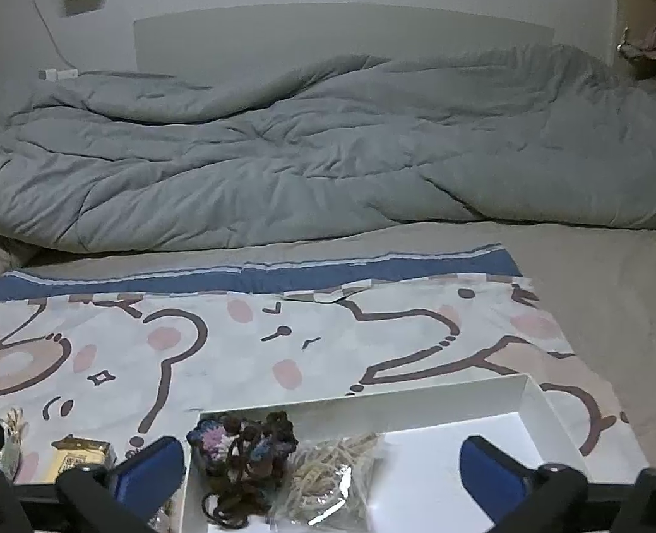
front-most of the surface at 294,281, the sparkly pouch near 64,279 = not in this picture
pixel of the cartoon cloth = 252,342
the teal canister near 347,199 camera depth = not found
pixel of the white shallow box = 440,455
